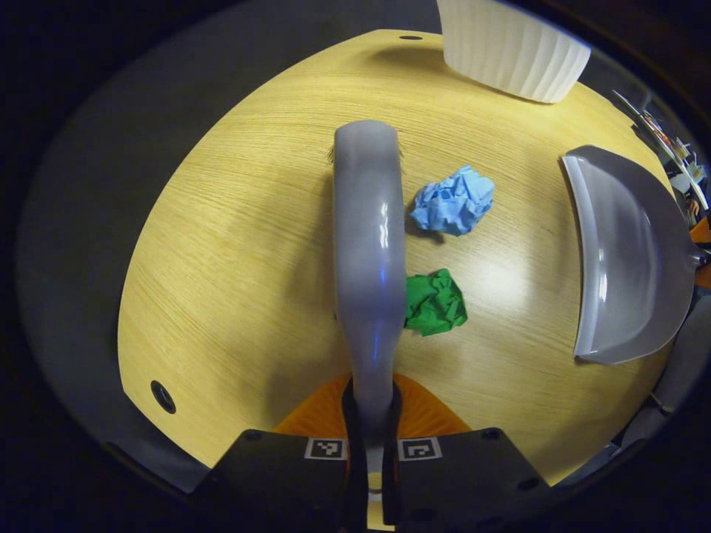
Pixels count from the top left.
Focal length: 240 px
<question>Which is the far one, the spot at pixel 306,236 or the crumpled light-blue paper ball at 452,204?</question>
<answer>The spot at pixel 306,236</answer>
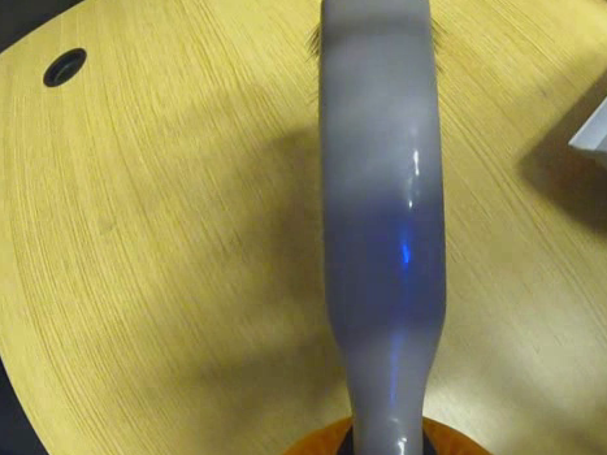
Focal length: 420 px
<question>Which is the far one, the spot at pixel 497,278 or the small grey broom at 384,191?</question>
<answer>The spot at pixel 497,278</answer>
